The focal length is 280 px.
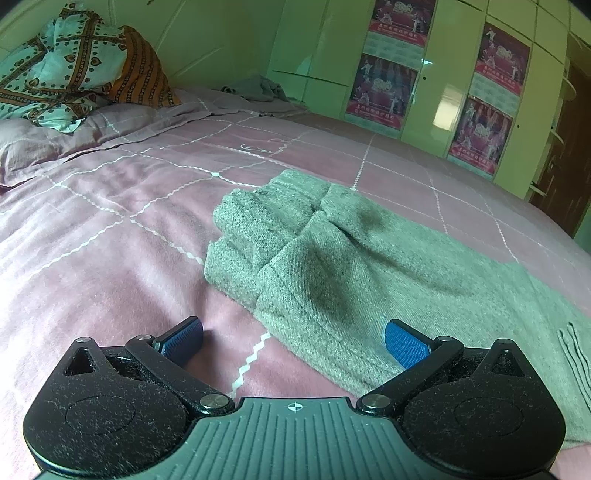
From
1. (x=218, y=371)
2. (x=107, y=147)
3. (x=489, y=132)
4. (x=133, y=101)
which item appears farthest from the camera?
(x=489, y=132)

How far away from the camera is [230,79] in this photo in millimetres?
1230

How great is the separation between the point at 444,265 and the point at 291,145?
0.397 meters

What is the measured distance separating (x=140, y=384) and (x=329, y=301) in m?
0.100

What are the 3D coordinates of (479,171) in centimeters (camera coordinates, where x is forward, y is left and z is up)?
(158.8, -131.6, 60.3)

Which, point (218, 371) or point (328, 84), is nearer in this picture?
point (218, 371)

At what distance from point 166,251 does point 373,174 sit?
0.406 metres

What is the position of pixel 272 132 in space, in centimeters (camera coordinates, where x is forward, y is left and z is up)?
(57.7, 4.2, 27.6)

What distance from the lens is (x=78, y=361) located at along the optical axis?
0.237 ft

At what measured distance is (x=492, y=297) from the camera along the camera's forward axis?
20.2 cm

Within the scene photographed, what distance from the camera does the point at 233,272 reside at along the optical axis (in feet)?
0.498

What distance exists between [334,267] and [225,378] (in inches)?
3.53

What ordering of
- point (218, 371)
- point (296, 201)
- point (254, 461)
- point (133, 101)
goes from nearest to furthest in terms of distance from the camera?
point (254, 461), point (218, 371), point (296, 201), point (133, 101)

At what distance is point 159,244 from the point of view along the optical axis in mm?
183

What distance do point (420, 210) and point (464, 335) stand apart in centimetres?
27.5

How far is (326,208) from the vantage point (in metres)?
0.203

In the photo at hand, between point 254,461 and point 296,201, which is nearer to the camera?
point 254,461

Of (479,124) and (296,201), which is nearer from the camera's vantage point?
(296,201)

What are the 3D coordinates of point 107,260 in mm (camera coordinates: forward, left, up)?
(157, 121, -2)

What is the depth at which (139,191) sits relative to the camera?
24.9cm

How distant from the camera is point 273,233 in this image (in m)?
0.143

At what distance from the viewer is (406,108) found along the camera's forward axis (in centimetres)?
154.5

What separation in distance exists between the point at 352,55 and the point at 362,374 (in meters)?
1.941
